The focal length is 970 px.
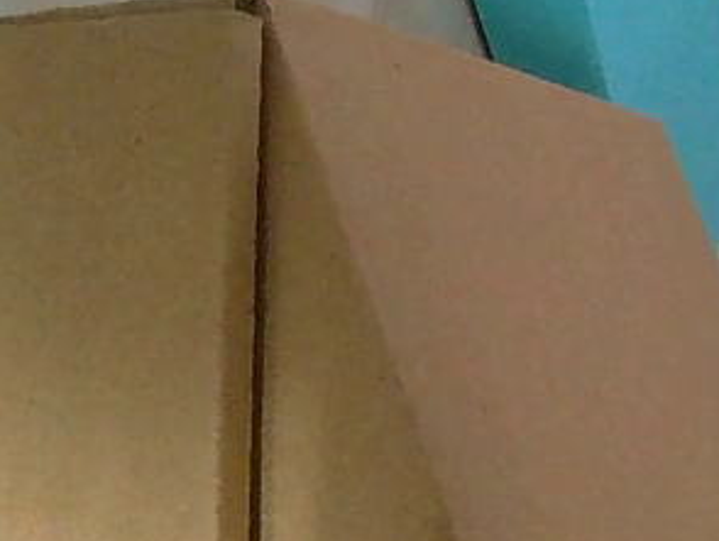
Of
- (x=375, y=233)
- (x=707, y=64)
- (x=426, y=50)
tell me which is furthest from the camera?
(x=707, y=64)

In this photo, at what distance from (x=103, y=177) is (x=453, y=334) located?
42 mm

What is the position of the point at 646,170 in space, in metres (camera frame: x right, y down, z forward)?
(0.059, -0.021, 0.194)

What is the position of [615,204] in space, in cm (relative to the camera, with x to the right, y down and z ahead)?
(4.6, -1.2, 17.1)

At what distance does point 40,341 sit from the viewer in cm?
11.9

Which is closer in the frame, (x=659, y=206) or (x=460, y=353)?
(x=460, y=353)

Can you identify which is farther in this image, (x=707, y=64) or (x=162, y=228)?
(x=707, y=64)

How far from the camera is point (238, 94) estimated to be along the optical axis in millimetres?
102

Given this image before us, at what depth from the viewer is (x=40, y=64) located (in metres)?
0.116

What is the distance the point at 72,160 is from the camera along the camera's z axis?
114mm

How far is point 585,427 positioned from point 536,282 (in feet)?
0.069

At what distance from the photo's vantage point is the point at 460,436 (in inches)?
4.01

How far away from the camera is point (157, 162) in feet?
0.349

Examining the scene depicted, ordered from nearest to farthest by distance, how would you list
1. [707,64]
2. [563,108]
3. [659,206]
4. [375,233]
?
[375,233]
[563,108]
[659,206]
[707,64]

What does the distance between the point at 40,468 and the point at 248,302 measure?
37 millimetres

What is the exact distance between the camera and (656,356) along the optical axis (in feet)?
0.517

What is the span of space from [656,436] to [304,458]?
6.7 cm

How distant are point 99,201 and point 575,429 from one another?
0.065 meters

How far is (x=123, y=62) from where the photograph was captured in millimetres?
109

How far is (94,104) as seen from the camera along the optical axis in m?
0.111

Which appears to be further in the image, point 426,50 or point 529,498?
point 426,50

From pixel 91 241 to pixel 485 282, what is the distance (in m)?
0.046

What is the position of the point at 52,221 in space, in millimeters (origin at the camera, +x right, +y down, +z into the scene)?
(-35, -5, 116)
